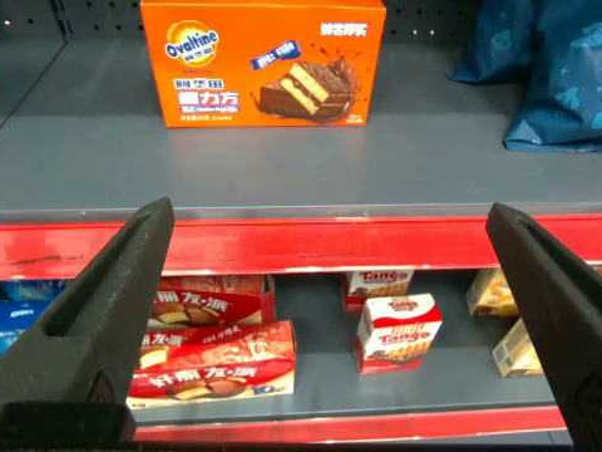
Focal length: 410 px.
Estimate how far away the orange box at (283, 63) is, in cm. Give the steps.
Physical size ≈ 16.3 cm
Opposite edges: (152, 63), (375, 63)
Size in pixels = 375 - 152 = 223 px
Distance = focal length · physical size / size in pixels = 410 · 16.3 / 223 = 30.0 cm
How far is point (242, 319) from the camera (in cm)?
60.6
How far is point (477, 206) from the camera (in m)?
0.297
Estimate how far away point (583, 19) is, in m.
0.309
